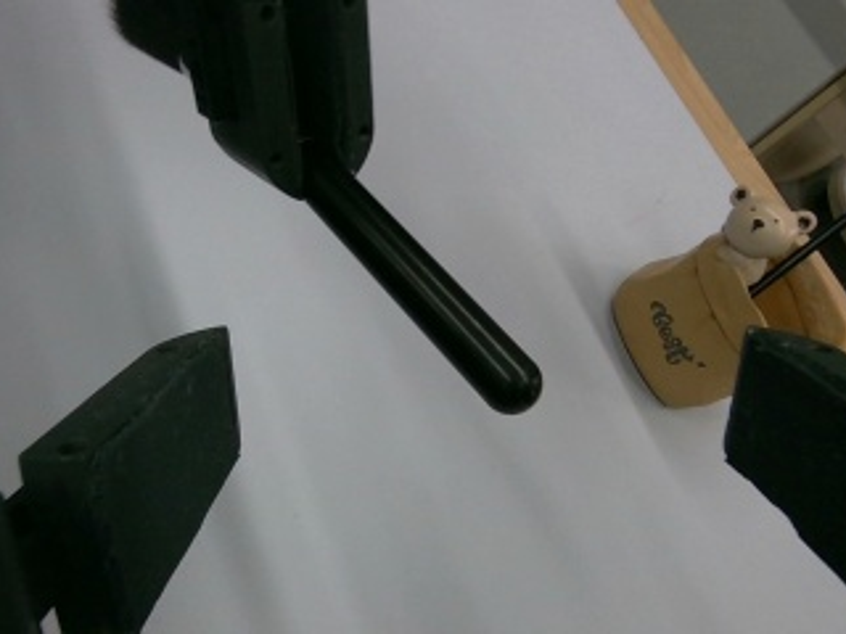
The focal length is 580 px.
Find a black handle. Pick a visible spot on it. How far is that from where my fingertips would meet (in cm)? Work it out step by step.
Where the fingertips would meet: pixel (475, 350), depth ≈ 11.2 cm
Black handle: pixel (466, 336), depth ≈ 10.9 cm
Forward = object depth − fingertip depth = 10.9 − 11.2 = -0.3 cm
Right of the fingertips ≈ -0.2 cm
Down from the fingertips ≈ -0.3 cm
Distance = √(forward² + right² + down²) = √((-0.3)² + (-0.2)² + (-0.3)²) = 0.5 cm
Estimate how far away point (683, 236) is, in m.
0.38
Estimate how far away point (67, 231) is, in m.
0.22
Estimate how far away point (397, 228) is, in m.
0.12
